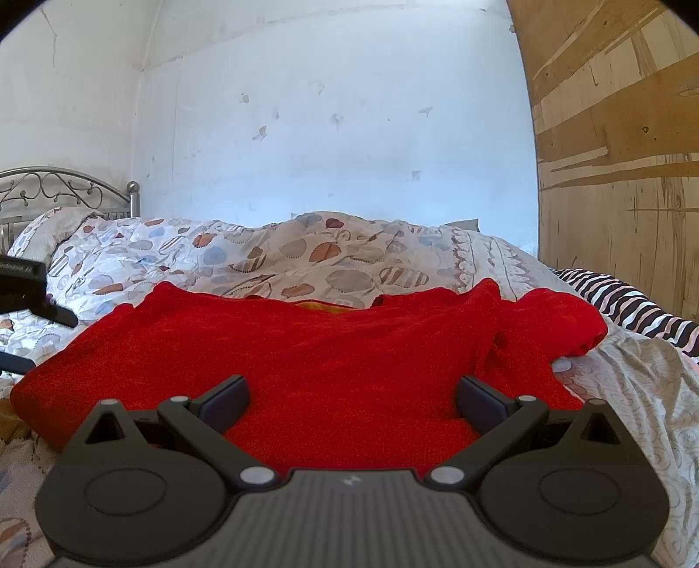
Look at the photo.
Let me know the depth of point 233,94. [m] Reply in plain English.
The estimated depth of point 233,94 from the camera is 1.44 metres.
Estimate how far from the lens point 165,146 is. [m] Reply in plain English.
Point 165,146 lies at roughly 1.57 metres from the camera.
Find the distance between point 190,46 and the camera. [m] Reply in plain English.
Along the camera's viewing axis, point 190,46 is 1.38 metres out.
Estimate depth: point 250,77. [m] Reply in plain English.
Looking through the camera, point 250,77 is about 1.40 metres away.
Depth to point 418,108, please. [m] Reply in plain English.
The camera's distance to point 418,108 comes out to 1.33 metres.
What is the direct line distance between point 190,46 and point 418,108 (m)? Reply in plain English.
Measured point to point, point 190,46 and point 418,108 are 1.52 metres apart.
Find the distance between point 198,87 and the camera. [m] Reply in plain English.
Relative to the camera, point 198,87 sits at a depth of 1.45 metres.
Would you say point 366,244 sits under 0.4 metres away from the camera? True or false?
False
